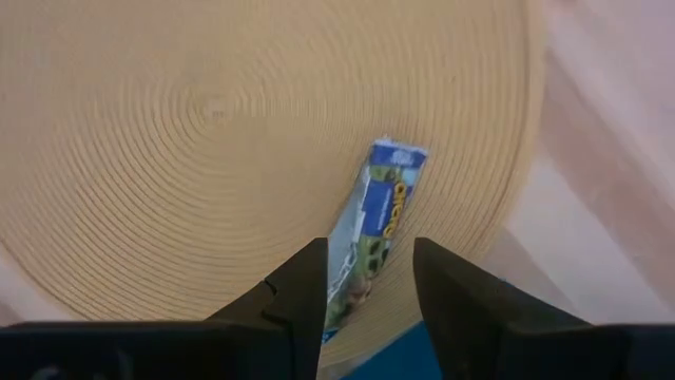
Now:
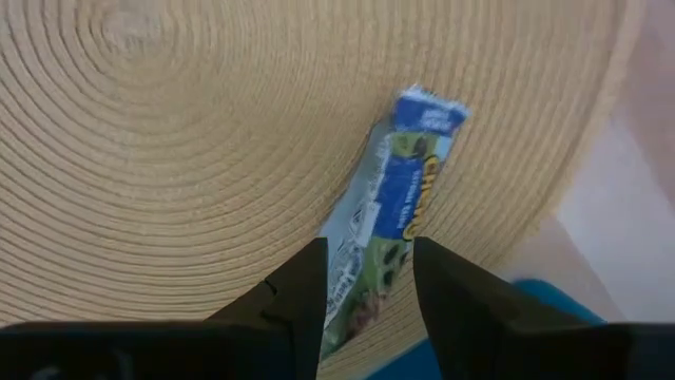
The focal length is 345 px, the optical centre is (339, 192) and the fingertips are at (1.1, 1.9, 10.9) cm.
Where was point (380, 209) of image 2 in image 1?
[365, 216]
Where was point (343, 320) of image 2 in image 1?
[342, 295]
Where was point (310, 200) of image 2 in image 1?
[324, 213]
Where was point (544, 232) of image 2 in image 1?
[497, 239]
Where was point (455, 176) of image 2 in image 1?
[424, 197]
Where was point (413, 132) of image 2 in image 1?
[386, 165]
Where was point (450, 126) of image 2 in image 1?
[414, 162]
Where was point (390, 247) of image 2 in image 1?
[373, 242]
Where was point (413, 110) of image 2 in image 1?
[386, 151]
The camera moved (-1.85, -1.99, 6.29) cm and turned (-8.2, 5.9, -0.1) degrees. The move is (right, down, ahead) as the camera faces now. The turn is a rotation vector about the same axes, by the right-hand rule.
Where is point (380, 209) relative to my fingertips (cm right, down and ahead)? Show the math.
Same point in image 1: (365, 216)
Lens distortion: small
Without the rotation = (365, 216) rotated by (8.2, -5.9, 0.1) degrees = (329, 167)
Shift in x = 329 − 380 = -51 px
Pixels from centre = 329 − 339 = -10 px
Depth = (focal length × move right − pixels from centre × move ahead) / shift = (345 × (-1.85) − (-10) × 6.29) / (-51) = (-638.25 − (-62.9)) / (-51) = -575.35 / (-51) = 11.3 cm
Right of the camera = (x − centre x) × depth / focal length = (380 − 339) × 11.3 / 345 = 1.3 cm
Down from the camera = (y − centre y) × depth / focal length = (209 − 192) × 11.3 / 345 = 0.6 cm
Offset = (right, down, depth) − fingertips = (1.3, 0.6, 11.3) − (1.1, 1.9, 10.9) = (0.2, -1.3, 0.4) cm
Between the fingers? maybe
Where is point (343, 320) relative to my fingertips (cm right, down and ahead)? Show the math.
Same point in image 1: (342, 295)
Lens distortion: small
Without the rotation = (342, 295) rotated by (8.2, -5.9, 0.1) degrees = (307, 243)
Shift in y = 243 − 320 = -77 px
Pixels from centre = 243 − 192 = 51 px
Depth = (focal length × move down − pixels from centre × move ahead) / shift = (345 × (-1.99) − 51 × 6.29) / (-77) = (-686.55 − 320.79) / (-77) = -1007.34 / (-77) = 13.1 cm
Right of the camera = (x − centre x) × depth / focal length = (343 − 339) × 13.1 / 345 = 0.2 cm
Down from the camera = (y − centre y) × depth / focal length = (320 − 192) × 13.1 / 345 = 4.9 cm
Offset = (right, down, depth) − fingertips = (0.2, 4.9, 13.1) − (1.1, 1.9, 10.9) = (-0.9, 3.0, 2.2) cm
Between the fingers? no
